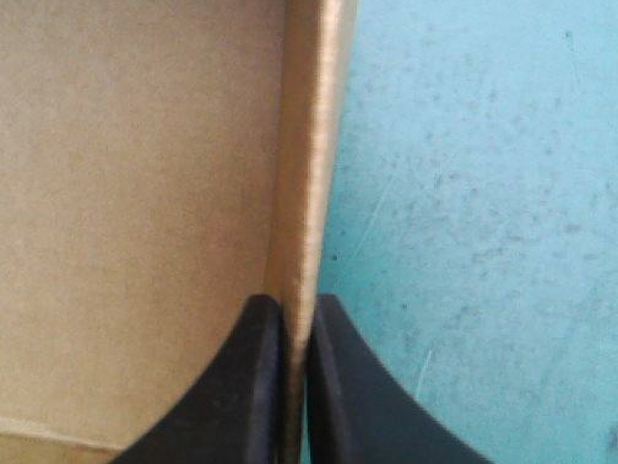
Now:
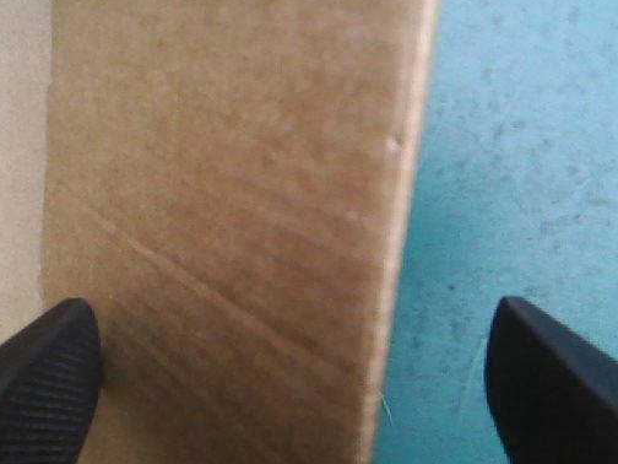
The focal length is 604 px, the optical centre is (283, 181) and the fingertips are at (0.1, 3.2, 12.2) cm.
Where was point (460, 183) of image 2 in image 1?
[410, 221]
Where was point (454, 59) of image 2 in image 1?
[405, 125]
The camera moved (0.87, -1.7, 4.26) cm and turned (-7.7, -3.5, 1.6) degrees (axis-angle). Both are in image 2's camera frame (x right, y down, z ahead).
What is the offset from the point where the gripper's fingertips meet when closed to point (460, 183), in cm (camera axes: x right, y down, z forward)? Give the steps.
Match in image 1: (410, 221)
Lens distortion: small
Corrected for the turn = (410, 221) rotated by (7.7, 3.5, -1.6) degrees = (449, 136)
Shift in y = 136 - 183 = -47 px
Pixels from centre = 136 - 181 = -45 px
Depth = (focal length · move down - pixels from centre · move ahead) / shift = (604 · (-1.7) - (-45) · 4.26) / (-47) = (-1026.8 - (-191.7)) / (-47) = -835.1 / (-47) = 17.8 cm
Right of the camera = (x - centre x) · depth / focal length = (460 - 283) · 17.8 / 604 = 5.2 cm
Down from the camera = (y - centre y) · depth / focal length = (183 - 181) · 17.8 / 604 = 0.1 cm
From the fingertips = (right, down, depth) - fingertips = (5.2, 0.1, 17.8) - (0.1, 3.2, 12.2) = (5.1, -3.1, 5.6) cm
Would closing now pinch that exact spot? no
